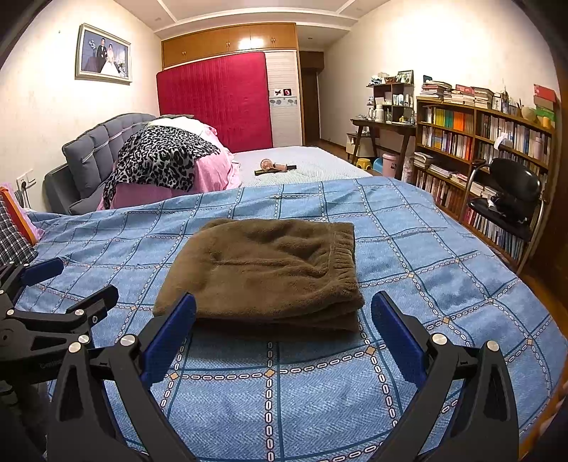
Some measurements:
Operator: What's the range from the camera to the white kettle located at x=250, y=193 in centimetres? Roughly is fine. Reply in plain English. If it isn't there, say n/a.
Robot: n/a
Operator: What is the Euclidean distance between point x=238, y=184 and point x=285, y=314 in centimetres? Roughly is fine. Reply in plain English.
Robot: The distance is about 131 cm.
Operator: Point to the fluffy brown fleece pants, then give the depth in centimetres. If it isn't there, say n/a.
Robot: x=265, y=272, 31 cm
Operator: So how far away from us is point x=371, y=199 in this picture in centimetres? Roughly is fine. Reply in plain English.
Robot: I'd estimate 61 cm.
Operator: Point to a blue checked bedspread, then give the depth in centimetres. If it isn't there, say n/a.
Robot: x=408, y=256, 40 cm
